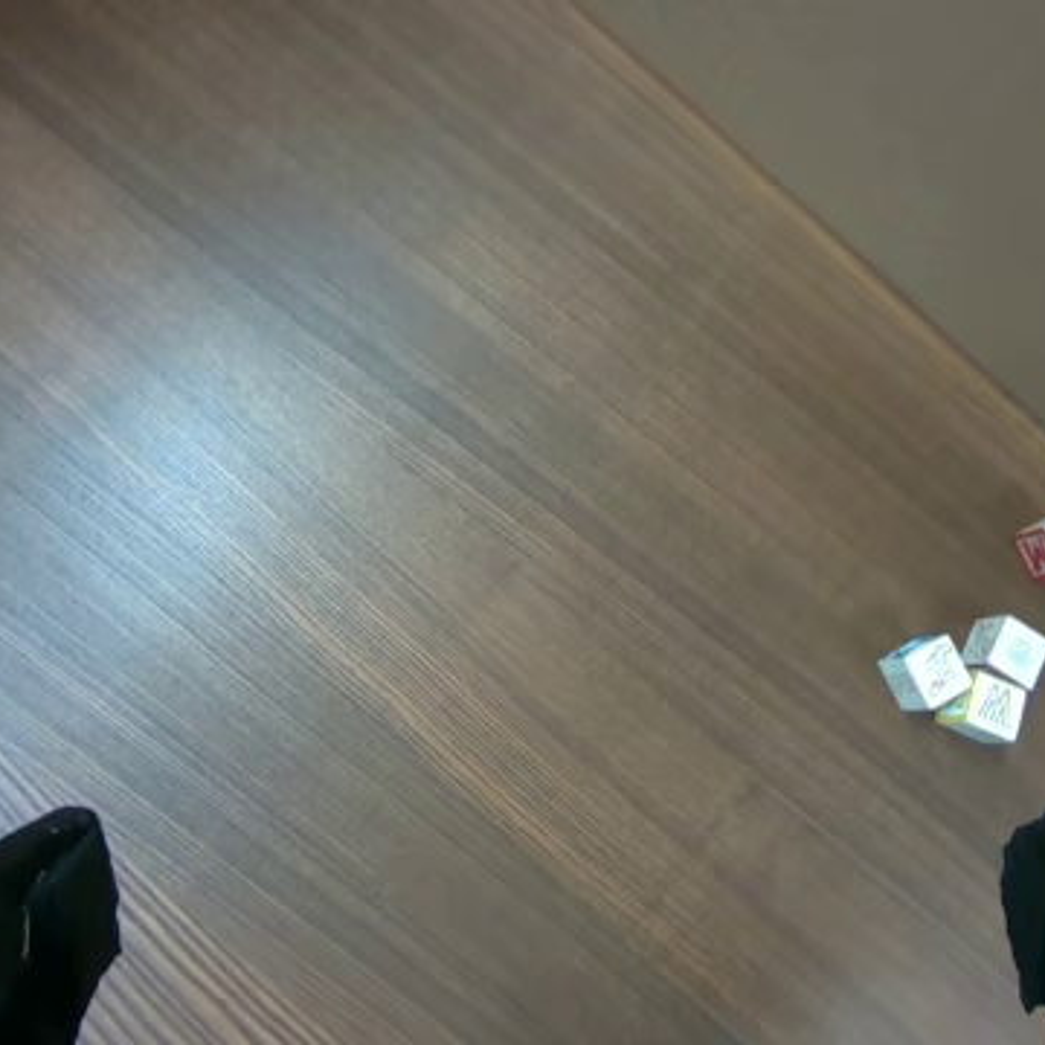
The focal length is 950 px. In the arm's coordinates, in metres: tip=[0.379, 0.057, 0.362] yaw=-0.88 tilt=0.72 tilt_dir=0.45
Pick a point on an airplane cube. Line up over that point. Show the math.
Airplane cube: pixel (927, 671)
Going straight down, the gripper lands at: (411, 774)
Error right in the image ≈ 0.262 m
Error up in the image ≈ 0.053 m
Image right, in the arm's axes = (cos(yaw), sin(yaw)) = (cos(-0.88), sin(-0.88)) = (0.637, -0.771)
Image up, in the arm's axes = (-sin(yaw), cos(yaw)) = (0.771, 0.637)
Move = error right × image right + error up × image up = 0.262 × (0.637, -0.771) + 0.053 × (0.771, 0.637) = (0.208, -0.168) m
New position = tip + move = (0.379, 0.057) + (0.208, -0.168) = (0.587, -0.111) m
Distance to move = √(0.208² + (-0.168)²) = 0.267 m
Lined up already (within 0.02 m)? 0.267 ≥ 0.02, so no
